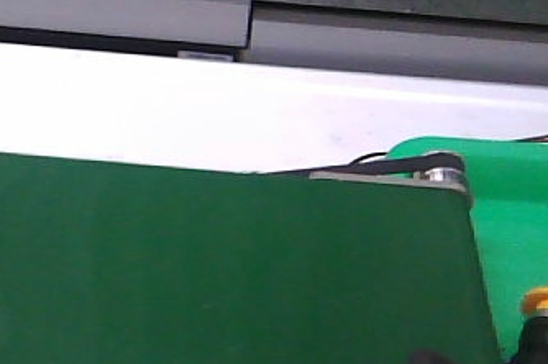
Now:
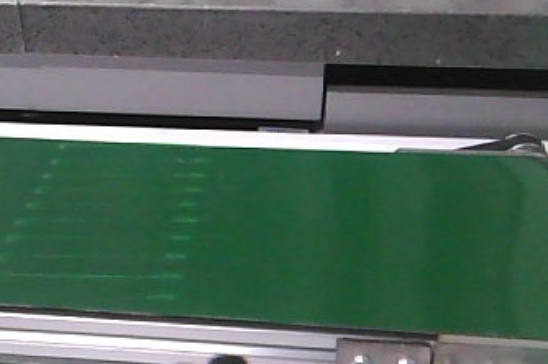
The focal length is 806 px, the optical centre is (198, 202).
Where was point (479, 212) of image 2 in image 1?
[385, 275]
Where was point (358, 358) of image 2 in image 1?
out of view
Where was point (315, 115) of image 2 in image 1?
[240, 42]
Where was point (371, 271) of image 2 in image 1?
out of view
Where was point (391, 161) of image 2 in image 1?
[305, 190]
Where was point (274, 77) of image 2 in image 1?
[195, 4]
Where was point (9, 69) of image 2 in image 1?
out of view
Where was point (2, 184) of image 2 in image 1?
out of view
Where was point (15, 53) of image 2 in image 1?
out of view
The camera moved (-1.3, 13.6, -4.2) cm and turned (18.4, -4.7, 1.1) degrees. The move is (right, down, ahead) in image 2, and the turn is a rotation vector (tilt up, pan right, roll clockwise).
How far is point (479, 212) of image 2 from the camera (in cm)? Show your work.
Same point in image 1: (385, 275)
Lens distortion: small
Without the rotation = (385, 275) rotated by (-18.4, 4.7, -1.1) degrees = (481, 554)
Parallax in y = 554 - 212 = 342 px
Pixels from centre = 554 - 202 = 352 px
Depth = (focal length * move down - pixels from centre * move ahead) / parallax = (806 * 13.6 - 352 * (-4.2)) / 342 = (10961.6 - (-1478.4)) / 342 = 12440 / 342 = 36.4 cm
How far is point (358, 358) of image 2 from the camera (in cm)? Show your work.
Same point in image 1: out of view, so can't triangulate
Depth: about 29.3 cm
